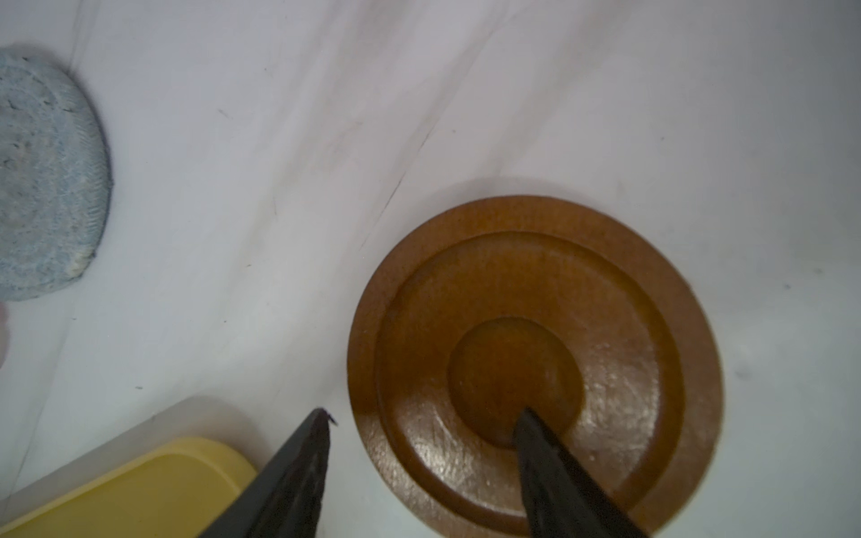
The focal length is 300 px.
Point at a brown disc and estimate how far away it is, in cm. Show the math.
Position in the image: (521, 305)
Edges: (348, 369), (718, 361)
Size in the image = √((718 - 348)² + (369 - 361)²) = 370 px
True size ≈ 10.9 cm
Distance from the camera = focal length · true size / size in the image = 300 · 10.9 / 370 = 8.8 cm
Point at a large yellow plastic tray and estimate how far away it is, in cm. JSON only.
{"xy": [171, 490], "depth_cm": 13.5}
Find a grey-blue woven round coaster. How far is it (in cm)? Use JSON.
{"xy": [67, 215], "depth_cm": 13.2}
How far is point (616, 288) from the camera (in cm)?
8.8
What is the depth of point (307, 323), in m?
0.12
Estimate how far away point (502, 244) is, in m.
0.09
